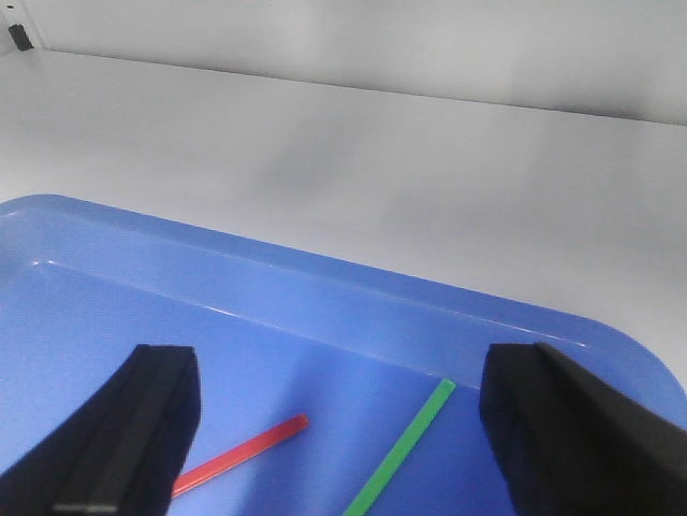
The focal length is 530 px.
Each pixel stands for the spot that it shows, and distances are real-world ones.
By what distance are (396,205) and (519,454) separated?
0.210 m

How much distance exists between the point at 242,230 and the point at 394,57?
0.175 meters

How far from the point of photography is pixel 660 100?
0.319 meters

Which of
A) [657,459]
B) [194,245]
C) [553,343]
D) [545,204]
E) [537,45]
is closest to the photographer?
[657,459]

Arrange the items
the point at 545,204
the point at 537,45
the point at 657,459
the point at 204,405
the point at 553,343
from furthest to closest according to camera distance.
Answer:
the point at 537,45 > the point at 545,204 > the point at 204,405 > the point at 553,343 > the point at 657,459

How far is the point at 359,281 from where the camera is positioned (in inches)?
8.30

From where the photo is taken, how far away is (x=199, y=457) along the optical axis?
0.195 meters

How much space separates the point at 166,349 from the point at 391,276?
11.5 cm

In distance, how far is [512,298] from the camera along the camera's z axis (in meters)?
0.237

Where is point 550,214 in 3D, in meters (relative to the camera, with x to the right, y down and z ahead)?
(0.107, -0.014, 0.275)

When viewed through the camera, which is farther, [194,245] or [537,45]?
[537,45]

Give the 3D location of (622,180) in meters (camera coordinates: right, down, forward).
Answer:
(0.151, -0.034, 0.290)

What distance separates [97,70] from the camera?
1.531ft

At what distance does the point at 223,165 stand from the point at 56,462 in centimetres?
28.0

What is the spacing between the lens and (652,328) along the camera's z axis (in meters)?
0.219

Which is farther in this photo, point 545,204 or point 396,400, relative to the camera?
point 545,204

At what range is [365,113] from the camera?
14.52 inches

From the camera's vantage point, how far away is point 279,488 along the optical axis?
0.602 ft

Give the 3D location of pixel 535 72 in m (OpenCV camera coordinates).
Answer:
(0.122, -0.108, 0.339)

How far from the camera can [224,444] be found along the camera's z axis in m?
0.198

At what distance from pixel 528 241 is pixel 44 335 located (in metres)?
0.233

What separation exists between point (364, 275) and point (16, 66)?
45.5 cm

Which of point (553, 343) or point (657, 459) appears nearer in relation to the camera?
point (657, 459)
